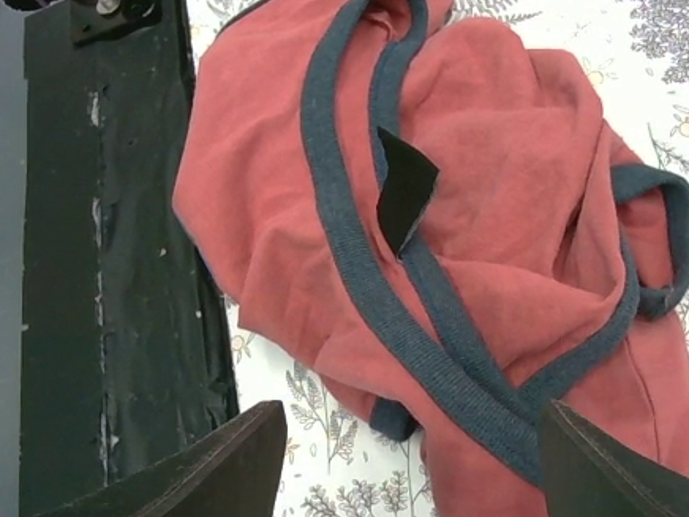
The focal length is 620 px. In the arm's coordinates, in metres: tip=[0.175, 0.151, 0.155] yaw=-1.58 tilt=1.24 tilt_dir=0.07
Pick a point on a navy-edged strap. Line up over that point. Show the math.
Navy-edged strap: at (632, 181)
Going straight down, the gripper lands at: (453, 461)
Error right in the picture ≈ 0.073 m
Error up in the picture ≈ 0.120 m
Picture right, in the arm's axes = (cos(yaw), sin(yaw)) = (cos(-1.58), sin(-1.58)) = (-0.009, -1.000)
Picture up, in the arm's axes = (-sin(yaw), cos(yaw)) = (1.000, -0.009)
Move = error right × picture right + error up × picture up = 0.073 × (-0.009, -1.000) + 0.120 × (1.000, -0.009) = (0.119, -0.074) m
Target = tip + move = (0.175, 0.151) + (0.119, -0.074) = (0.294, 0.077) m
Distance to move = √(0.119² + (-0.074)²) = 0.140 m
Lined up already (within 0.02 m)? 0.140 ≥ 0.02, so no
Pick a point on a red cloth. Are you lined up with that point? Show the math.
Red cloth: at (525, 226)
Going straight down, the gripper lands at: (453, 461)
Error right in the picture ≈ 0.028 m
Error up in the picture ≈ 0.091 m
Picture right, in the arm's axes = (cos(yaw), sin(yaw)) = (cos(-1.58), sin(-1.58)) = (-0.009, -1.000)
Picture up, in the arm's axes = (-sin(yaw), cos(yaw)) = (1.000, -0.009)
Move = error right × picture right + error up × picture up = 0.028 × (-0.009, -1.000) + 0.091 × (1.000, -0.009) = (0.091, -0.029) m
Target = tip + move = (0.175, 0.151) + (0.091, -0.029) = (0.266, 0.122) m
Distance to move = √(0.091² + (-0.029)²) = 0.096 m
Lined up (within 0.02 m)? 0.096 ≥ 0.02, so no
